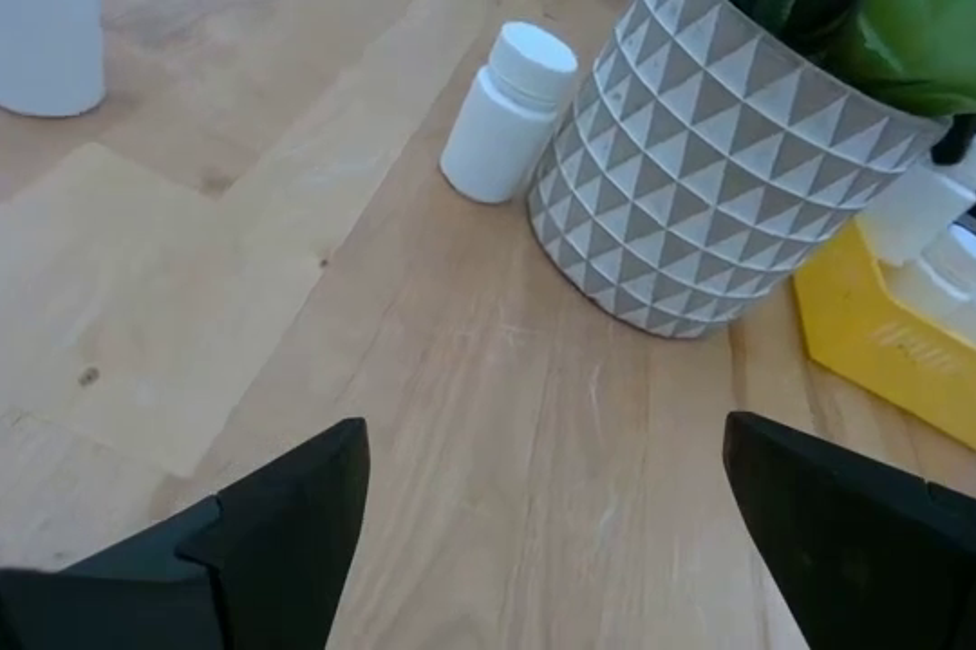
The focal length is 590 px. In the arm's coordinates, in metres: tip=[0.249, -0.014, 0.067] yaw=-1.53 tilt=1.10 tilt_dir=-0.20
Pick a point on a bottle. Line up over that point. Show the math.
Bottle: pixel (503, 111)
Spot straight below the gripper: (405, 562)
Error right in the picture ~ 0.009 m
Error up in the picture ~ 0.170 m
Picture right, in the arm's axes = (cos(yaw), sin(yaw)) = (cos(-1.53), sin(-1.53)) = (0.041, -0.999)
Picture up, in the arm's axes = (-sin(yaw), cos(yaw)) = (0.999, 0.041)
Move = error right * picture right + error up * picture up = 0.009 * (0.041, -0.999) + 0.170 * (0.999, 0.041) = (0.170, -0.002) m
Target = tip + move = (0.249, -0.014) + (0.170, -0.002) = (0.419, -0.016) m
Distance to move = sqrt(0.170**2 + (-0.002)**2) = 0.170 m
Lined up already (within 0.02 m)? 0.170 >= 0.02, so no
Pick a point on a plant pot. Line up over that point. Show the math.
Plant pot: pixel (722, 181)
Spot straight below the gripper: (405, 562)
Error right in the picture ~ 0.080 m
Error up in the picture ~ 0.121 m
Picture right, in the arm's axes = (cos(yaw), sin(yaw)) = (cos(-1.53), sin(-1.53)) = (0.041, -0.999)
Picture up, in the arm's axes = (-sin(yaw), cos(yaw)) = (0.999, 0.041)
Move = error right * picture right + error up * picture up = 0.080 * (0.041, -0.999) + 0.121 * (0.999, 0.041) = (0.124, -0.075) m
Target = tip + move = (0.249, -0.014) + (0.124, -0.075) = (0.373, -0.089) m
Distance to move = sqrt(0.124**2 + (-0.075)**2) = 0.145 m
Lined up already (within 0.02 m)? 0.145 >= 0.02, so no
